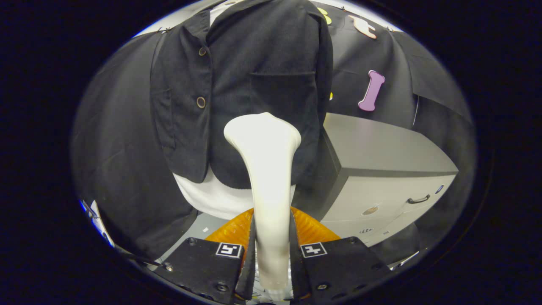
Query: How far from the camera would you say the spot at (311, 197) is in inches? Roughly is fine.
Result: around 10 inches
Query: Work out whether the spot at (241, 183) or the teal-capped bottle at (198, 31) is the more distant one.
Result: I can't tell, because I don't see any teal-capped bottle.
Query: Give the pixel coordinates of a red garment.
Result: This image doesn't seem to have a red garment in it.
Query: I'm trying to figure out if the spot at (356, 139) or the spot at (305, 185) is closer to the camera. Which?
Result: the spot at (356, 139)
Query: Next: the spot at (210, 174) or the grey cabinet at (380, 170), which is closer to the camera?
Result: the grey cabinet at (380, 170)
